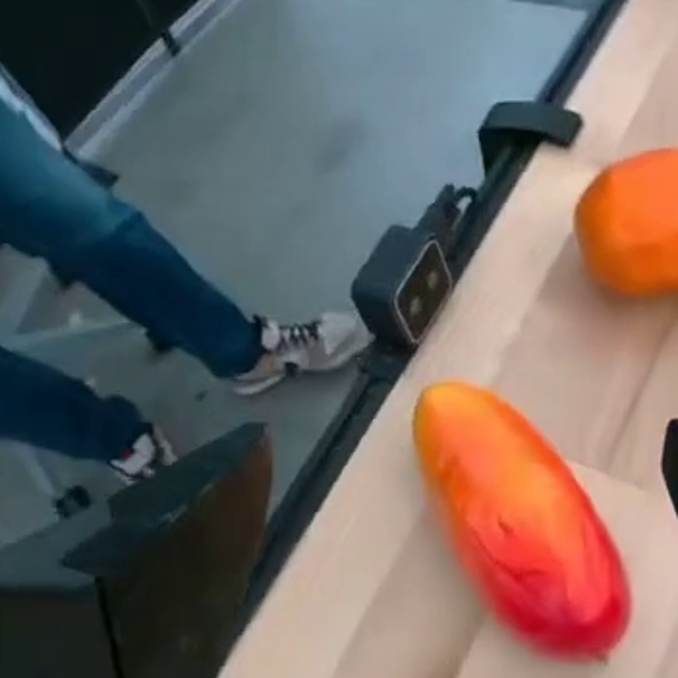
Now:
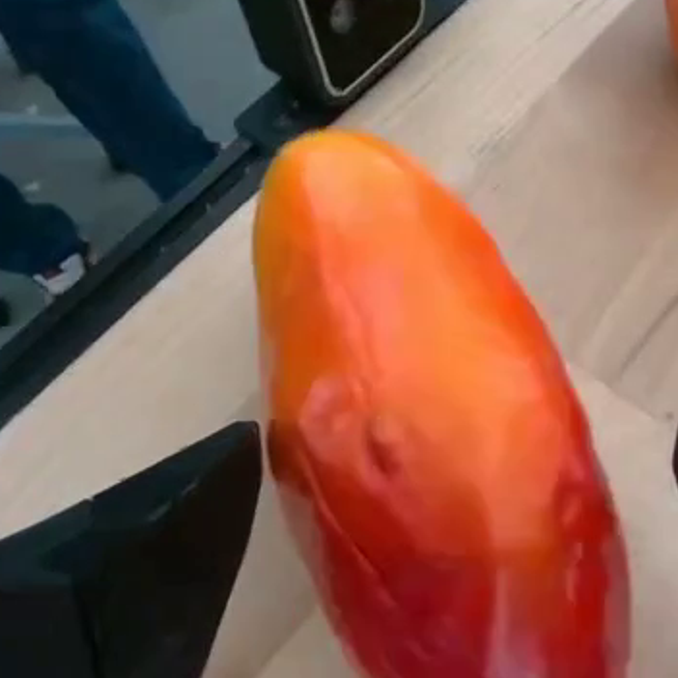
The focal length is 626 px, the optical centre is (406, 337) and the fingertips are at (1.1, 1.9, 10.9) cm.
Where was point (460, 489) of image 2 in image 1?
[541, 538]
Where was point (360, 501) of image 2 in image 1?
[500, 548]
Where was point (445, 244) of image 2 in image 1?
[508, 431]
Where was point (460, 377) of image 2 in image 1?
[529, 491]
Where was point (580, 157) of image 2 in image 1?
[555, 343]
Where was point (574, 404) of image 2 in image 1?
[582, 493]
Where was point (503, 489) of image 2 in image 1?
[558, 535]
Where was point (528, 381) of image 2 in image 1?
[559, 487]
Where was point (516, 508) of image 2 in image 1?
[566, 543]
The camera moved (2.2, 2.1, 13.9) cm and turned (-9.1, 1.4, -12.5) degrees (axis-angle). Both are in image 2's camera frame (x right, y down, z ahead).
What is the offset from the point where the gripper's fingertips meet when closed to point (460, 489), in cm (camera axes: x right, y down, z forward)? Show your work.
Match in image 1: (541, 538)
Lens distortion: small
With the camera's turn undone = (541, 538) rotated by (9.1, -1.4, 12.5) degrees = (486, 454)
Disparity in y = 454 - 489 = -35 px
Pixels from centre = 454 - 337 = 117 px
Depth = (focal length × move down - pixels from centre × move ahead) / disparity = (626 × 2.1 - 117 × 13.9) / (-35) = (1314.6 - 1626.3) / (-35) = -311.7 / (-35) = 8.9 cm
Right of the camera = (x - centre x) × depth / focal length = (460 - 406) × 8.9 / 626 = 0.8 cm
Down from the camera = (y - centre y) × depth / focal length = (489 - 337) × 8.9 / 626 = 2.2 cm
Offset = (right, down, depth) - fingertips = (0.8, 2.2, 8.9) - (1.1, 1.9, 10.9) = (-0.3, 0.3, -2.0) cm
Would the fingertips close on that exact spot? yes
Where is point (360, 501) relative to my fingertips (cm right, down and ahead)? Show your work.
Match in image 1: (500, 548)
Lens distortion: small
With the camera's turn undone = (500, 548) rotated by (9.1, -1.4, 12.5) degrees = (446, 455)
Disparity in x = 446 - 360 = 86 px
Pixels from centre = 446 - 406 = 40 px
Depth = (focal length × move right - pixels from centre × move ahead) / disparity = (626 × 2.2 - 40 × 13.9) / 86 = (1377.2 - 556) / 86 = 821.2 / 86 = 9.5 cm
Right of the camera = (x - centre x) × depth / focal length = (360 - 406) × 9.5 / 626 = -0.7 cm
Down from the camera = (y - centre y) × depth / focal length = (501 - 337) × 9.5 / 626 = 2.5 cm
Offset = (right, down, depth) - fingertips = (-0.7, 2.5, 9.5) - (1.1, 1.9, 10.9) = (-1.8, 0.6, -1.4) cm
Would the fingertips close on that exact spot? yes
